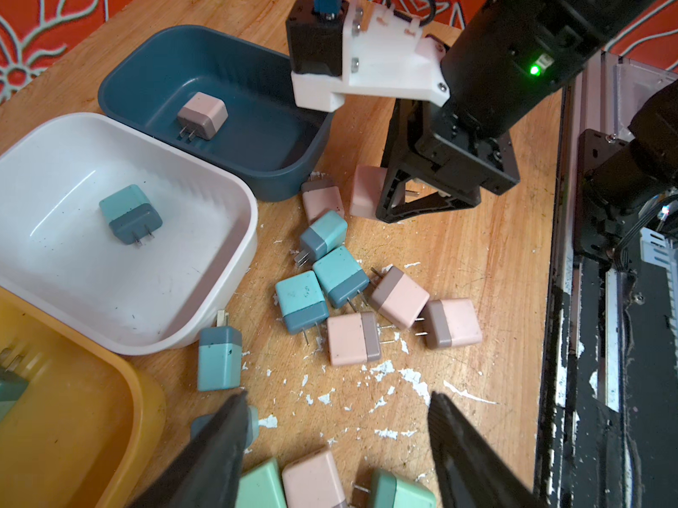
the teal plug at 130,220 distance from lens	0.280 m
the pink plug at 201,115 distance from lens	0.338 m
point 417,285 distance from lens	0.279 m
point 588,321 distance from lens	0.310 m
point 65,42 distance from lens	0.413 m
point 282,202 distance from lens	0.335 m
